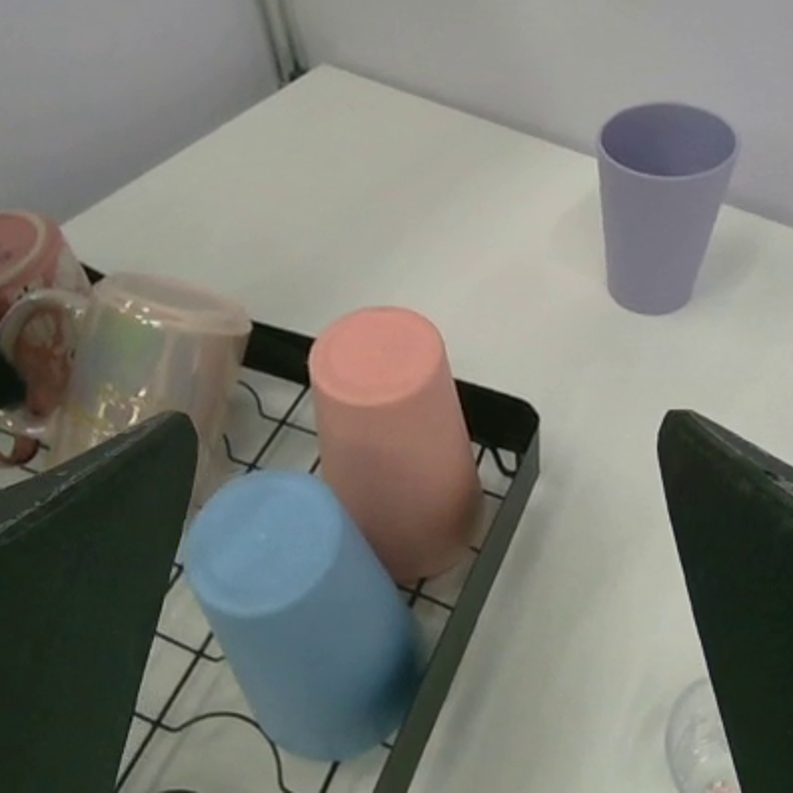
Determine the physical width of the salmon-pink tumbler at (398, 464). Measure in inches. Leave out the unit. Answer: 2.8
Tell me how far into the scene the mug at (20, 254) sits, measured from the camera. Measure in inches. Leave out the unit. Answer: 17.7
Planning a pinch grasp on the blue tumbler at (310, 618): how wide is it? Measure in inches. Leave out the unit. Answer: 2.7
